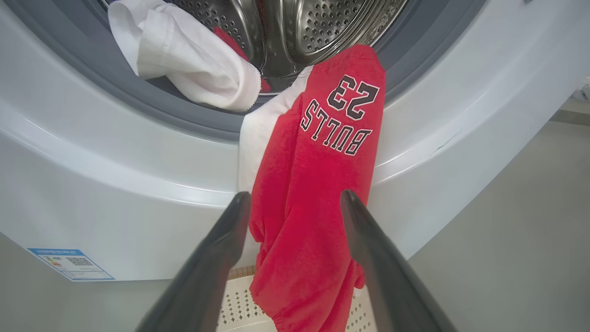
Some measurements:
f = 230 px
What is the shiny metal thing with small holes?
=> A washing machine drum
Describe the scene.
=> A front-loading washing machine is open, with red and white laundry in and hanging out of it. Two dark gripper fingers reach in from the bottom, on either side of a hanging garment. Part of a pale, perforated container shows below.
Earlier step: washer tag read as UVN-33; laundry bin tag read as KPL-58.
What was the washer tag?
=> UVN-33
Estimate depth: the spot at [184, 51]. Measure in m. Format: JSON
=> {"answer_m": 0.162}
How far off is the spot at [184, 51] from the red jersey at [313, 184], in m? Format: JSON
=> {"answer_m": 0.147}
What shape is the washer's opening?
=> The washer's opening is round.
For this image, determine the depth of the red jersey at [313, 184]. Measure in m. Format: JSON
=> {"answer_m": 0.208}
